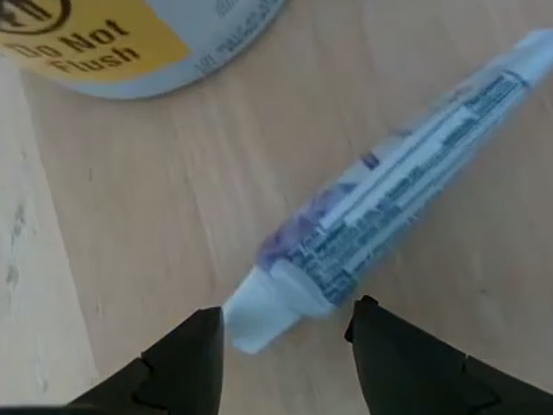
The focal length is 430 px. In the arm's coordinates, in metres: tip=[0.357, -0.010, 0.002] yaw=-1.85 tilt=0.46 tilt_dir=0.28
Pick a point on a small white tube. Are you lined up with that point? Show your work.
Small white tube: at (388, 184)
Spot straight below the gripper: (285, 316)
Offset right in the image ~ 0.025 m
Offset up in the image ~ 0.030 m
Image right, in the arm's axes = (cos(yaw), sin(yaw)) = (cos(-1.85), sin(-1.85)) = (-0.276, -0.961)
Image up, in the arm's axes = (-sin(yaw), cos(yaw)) = (0.961, -0.276)
Move = offset right * image right + offset up * image up = 0.025 * (-0.276, -0.961) + 0.030 * (0.961, -0.276) = (0.022, -0.032) m
Target = tip + move = (0.357, -0.010) + (0.022, -0.032) = (0.379, -0.042) m
Length of the move = sqrt(0.022**2 + (-0.032)**2) = 0.039 m
Lined up (within 0.02 m)? 0.039 >= 0.02, so no
